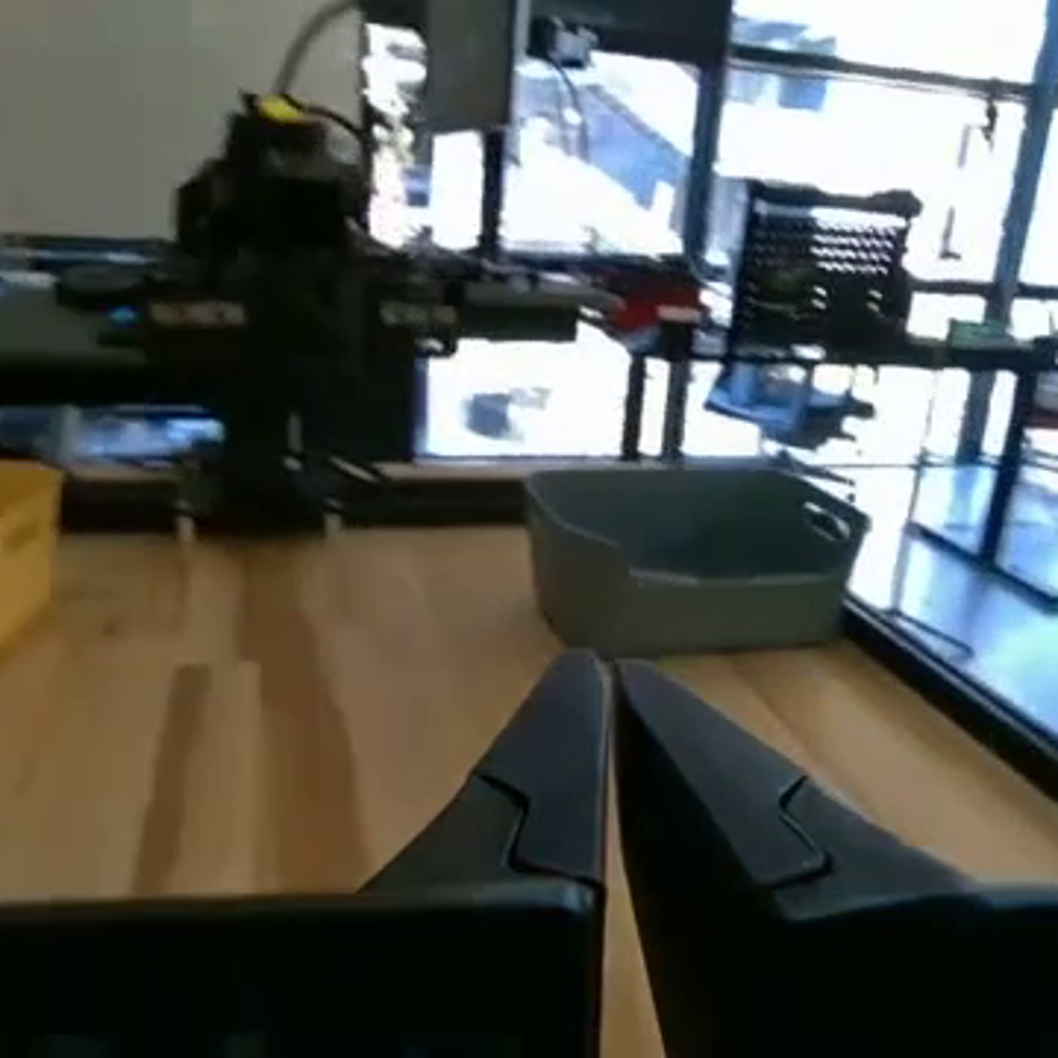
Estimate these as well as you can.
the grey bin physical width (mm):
204
